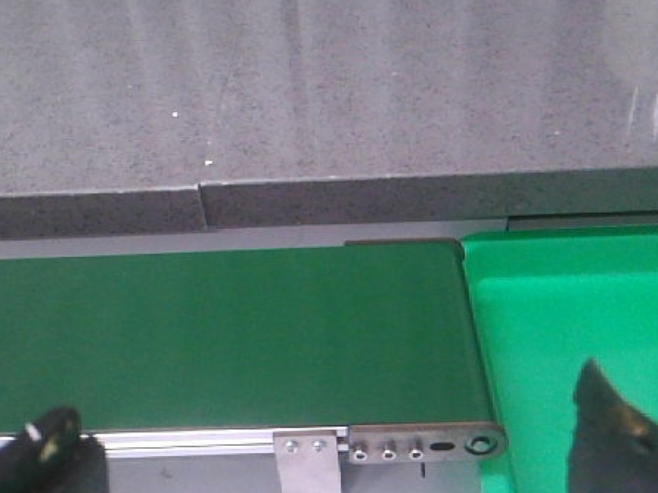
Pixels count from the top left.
closest between the spot at pixel (258,344) and the spot at pixel (584,211): The spot at pixel (258,344)
the spot at pixel (655,112) camera depth: 56 cm
farthest of the spot at pixel (477,383) and the spot at pixel (551,244): The spot at pixel (551,244)
viewer distance to the spot at pixel (263,481): 44 cm
lens-to-spot at pixel (281,481) distance: 40 cm
